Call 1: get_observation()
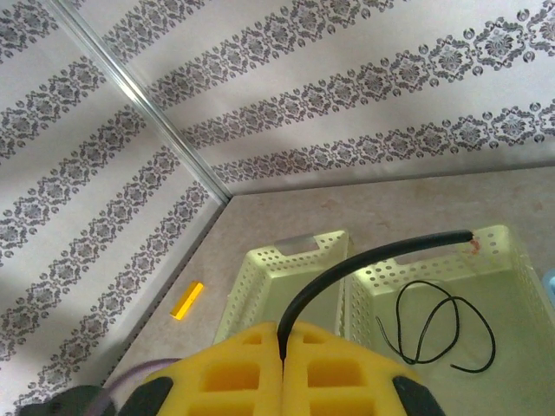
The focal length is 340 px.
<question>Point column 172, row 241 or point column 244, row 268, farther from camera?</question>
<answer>point column 172, row 241</answer>
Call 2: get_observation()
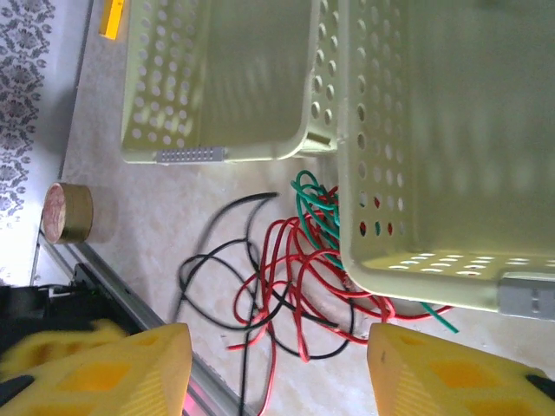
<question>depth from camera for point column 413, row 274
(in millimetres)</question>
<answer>143 millimetres</answer>
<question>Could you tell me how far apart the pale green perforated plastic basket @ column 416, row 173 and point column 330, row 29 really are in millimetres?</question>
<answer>104 millimetres</answer>
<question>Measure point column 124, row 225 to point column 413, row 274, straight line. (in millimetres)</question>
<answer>417 millimetres</answer>
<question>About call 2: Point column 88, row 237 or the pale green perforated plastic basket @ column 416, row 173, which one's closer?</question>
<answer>the pale green perforated plastic basket @ column 416, row 173</answer>
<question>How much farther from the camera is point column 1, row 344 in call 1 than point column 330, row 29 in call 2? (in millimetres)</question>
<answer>484 millimetres</answer>
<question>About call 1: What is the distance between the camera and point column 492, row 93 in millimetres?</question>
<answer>494 millimetres</answer>
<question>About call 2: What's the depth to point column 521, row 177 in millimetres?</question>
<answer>185 millimetres</answer>
